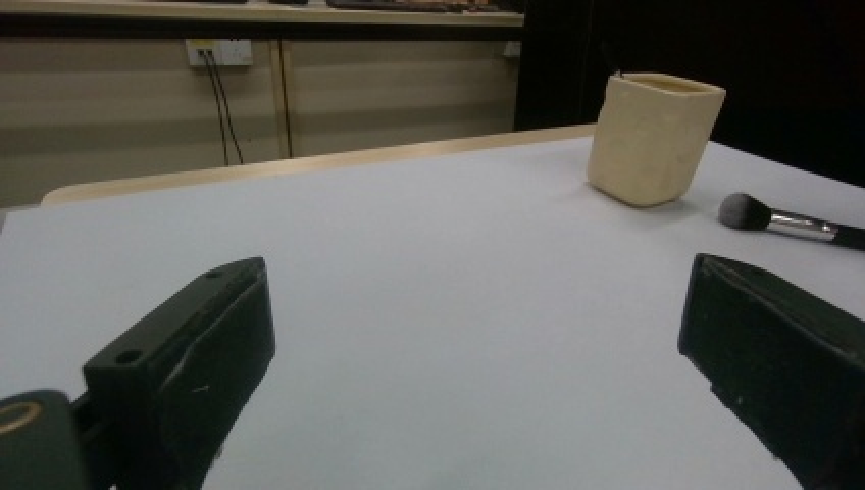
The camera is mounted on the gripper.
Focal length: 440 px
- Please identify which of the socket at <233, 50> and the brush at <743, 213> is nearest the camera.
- Measured from the camera, the closer of the socket at <233, 50> and the brush at <743, 213> is the brush.
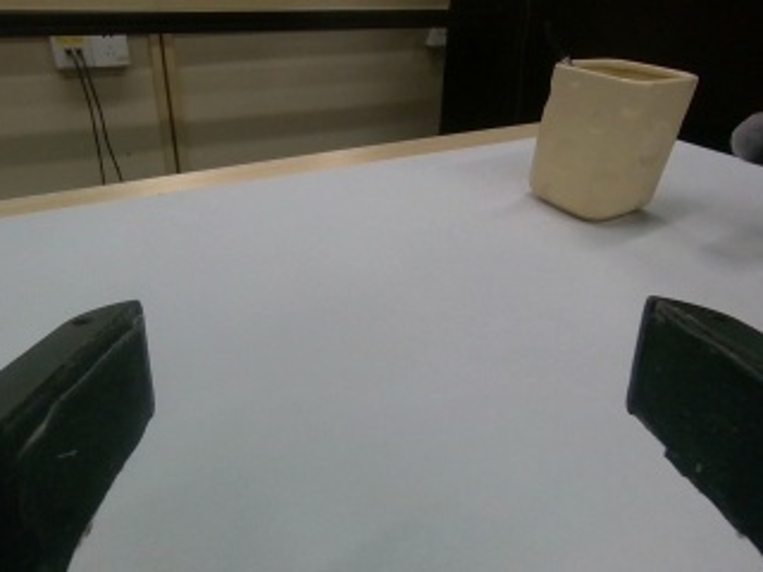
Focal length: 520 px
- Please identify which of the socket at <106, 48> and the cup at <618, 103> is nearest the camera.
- Measured from the camera, the closer of the socket at <106, 48> and the cup at <618, 103> is the cup.
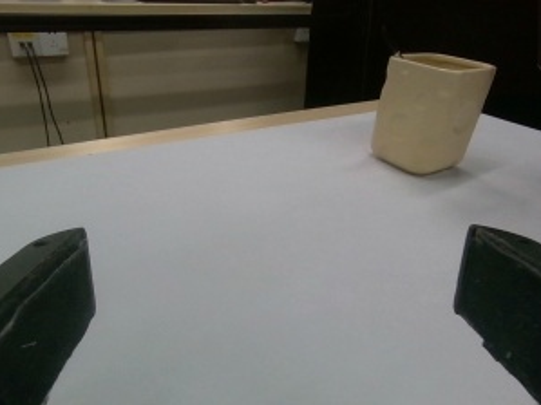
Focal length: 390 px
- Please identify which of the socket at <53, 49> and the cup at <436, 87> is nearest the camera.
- Measured from the camera, the closer of the socket at <53, 49> and the cup at <436, 87> is the cup.
